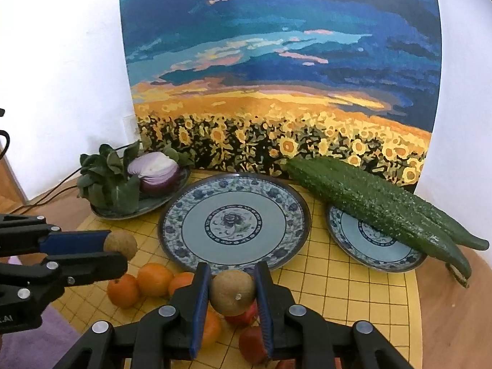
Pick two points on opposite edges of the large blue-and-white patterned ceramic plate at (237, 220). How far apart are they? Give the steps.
Actual span ≈ 17.2 cm
Edge pixels: (159, 223), (310, 223)
Apparent span = 310 - 159 = 151 px
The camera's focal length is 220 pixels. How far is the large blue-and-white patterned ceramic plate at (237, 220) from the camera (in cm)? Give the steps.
Depth = focal length · actual span / apparent span = 220 · 17.2 / 151 = 25.1 cm
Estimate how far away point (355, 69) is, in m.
0.203
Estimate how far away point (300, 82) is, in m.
0.242
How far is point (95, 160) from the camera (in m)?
0.281
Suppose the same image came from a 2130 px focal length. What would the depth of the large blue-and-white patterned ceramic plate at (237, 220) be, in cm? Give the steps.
Depth = focal length · actual span / apparent span = 2130 · 17.2 / 151 = 242.6 cm
